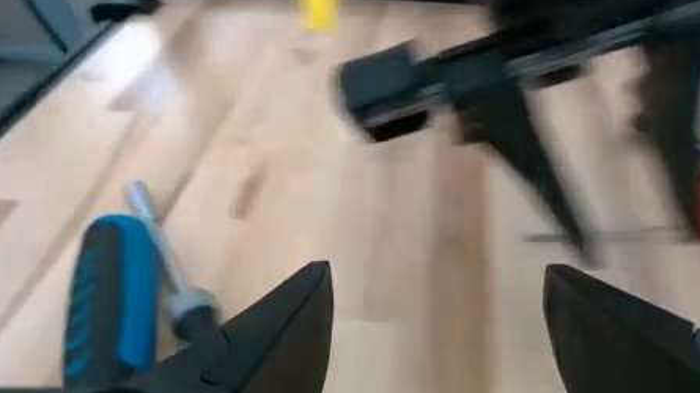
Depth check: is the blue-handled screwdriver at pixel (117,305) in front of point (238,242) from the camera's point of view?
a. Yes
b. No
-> a. Yes
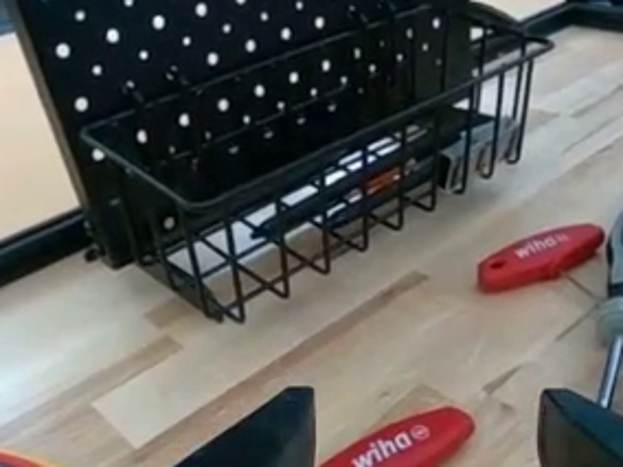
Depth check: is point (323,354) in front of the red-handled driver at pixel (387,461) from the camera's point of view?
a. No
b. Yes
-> a. No
